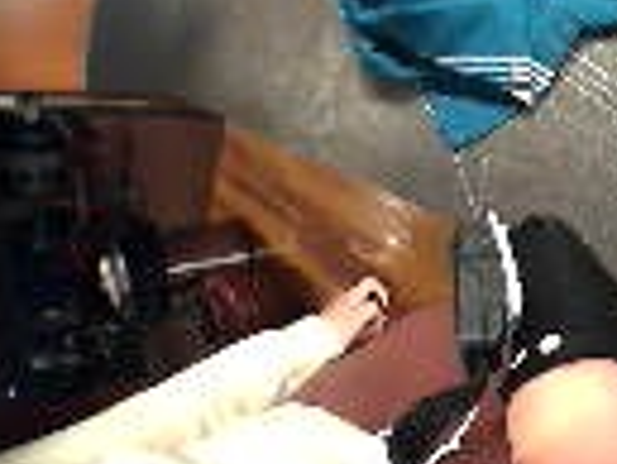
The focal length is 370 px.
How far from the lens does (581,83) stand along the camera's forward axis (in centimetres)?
20.2

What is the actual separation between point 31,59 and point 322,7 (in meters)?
0.618

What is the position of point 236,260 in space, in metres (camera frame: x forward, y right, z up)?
(1.806, -0.348, -0.143)

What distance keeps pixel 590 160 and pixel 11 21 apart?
0.908 m

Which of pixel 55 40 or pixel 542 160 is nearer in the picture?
pixel 542 160

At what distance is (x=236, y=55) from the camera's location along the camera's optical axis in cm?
52.3

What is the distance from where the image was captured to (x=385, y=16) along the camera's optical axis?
237 millimetres

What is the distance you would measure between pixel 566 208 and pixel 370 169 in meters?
0.192

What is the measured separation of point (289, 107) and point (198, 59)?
29.6cm

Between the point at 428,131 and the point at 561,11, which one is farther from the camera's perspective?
the point at 428,131

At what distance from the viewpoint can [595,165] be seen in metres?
0.209

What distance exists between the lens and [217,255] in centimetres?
175.8

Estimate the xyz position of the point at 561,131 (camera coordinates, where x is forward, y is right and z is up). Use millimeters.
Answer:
(221, 180, 67)

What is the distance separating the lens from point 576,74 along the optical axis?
0.666ft

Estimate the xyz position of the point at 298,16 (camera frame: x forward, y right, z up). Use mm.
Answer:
(405, -14, 262)

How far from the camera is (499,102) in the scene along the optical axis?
247mm

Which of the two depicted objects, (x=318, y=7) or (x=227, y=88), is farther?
(x=227, y=88)

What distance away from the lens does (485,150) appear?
0.270 m

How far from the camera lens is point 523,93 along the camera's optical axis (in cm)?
22.1

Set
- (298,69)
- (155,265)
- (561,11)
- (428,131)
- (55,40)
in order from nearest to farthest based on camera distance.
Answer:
(561,11) < (428,131) < (298,69) < (55,40) < (155,265)

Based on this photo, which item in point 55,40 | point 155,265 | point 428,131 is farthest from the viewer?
point 155,265

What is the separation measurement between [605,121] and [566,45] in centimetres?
5.9

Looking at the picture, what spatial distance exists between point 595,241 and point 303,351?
346 mm
